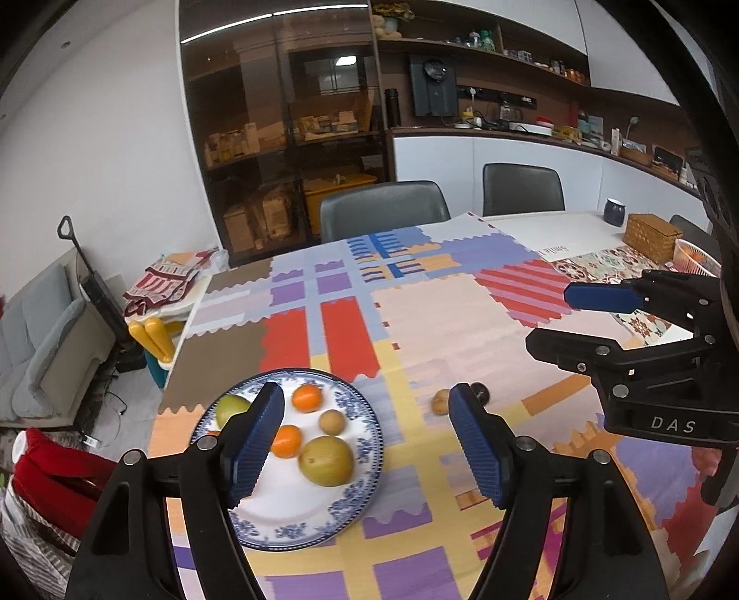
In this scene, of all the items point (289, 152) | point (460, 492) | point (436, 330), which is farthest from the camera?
point (289, 152)

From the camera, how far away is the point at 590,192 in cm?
132.8

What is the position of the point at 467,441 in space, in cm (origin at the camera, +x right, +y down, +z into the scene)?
(3.6, 4.6, 9.0)

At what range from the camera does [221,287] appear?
574 mm

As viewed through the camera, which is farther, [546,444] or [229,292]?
[229,292]

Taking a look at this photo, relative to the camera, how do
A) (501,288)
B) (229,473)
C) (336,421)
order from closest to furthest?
(229,473), (336,421), (501,288)

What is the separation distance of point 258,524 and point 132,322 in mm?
1238

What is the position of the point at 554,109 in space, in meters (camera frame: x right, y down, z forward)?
(1.398, -1.523, 1.345)

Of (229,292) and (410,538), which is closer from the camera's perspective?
(410,538)

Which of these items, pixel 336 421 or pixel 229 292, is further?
pixel 229 292

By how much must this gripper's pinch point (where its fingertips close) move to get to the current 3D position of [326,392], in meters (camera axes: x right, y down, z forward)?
(-0.045, 0.055, 0.183)

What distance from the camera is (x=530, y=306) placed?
405 mm

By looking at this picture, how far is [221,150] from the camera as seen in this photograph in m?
1.03

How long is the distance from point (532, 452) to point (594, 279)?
0.59m

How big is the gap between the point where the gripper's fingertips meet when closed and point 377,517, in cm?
16.2

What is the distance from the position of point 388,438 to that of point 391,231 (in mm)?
550

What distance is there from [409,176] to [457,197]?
0.27 meters

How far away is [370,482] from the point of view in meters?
0.22

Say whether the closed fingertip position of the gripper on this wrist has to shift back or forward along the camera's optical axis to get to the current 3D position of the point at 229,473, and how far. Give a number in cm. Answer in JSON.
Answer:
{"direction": "back", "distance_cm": 6.5}

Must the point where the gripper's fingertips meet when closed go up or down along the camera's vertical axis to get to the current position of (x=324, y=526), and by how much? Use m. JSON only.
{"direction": "down", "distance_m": 0.145}

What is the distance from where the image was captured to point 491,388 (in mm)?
299

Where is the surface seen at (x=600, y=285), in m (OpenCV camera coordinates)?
(0.146, -0.018, 0.132)

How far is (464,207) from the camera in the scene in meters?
1.25

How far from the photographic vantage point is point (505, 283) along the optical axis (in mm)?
465

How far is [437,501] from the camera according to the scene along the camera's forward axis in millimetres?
208

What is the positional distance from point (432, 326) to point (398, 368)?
9.1 centimetres

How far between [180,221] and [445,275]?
1.53m
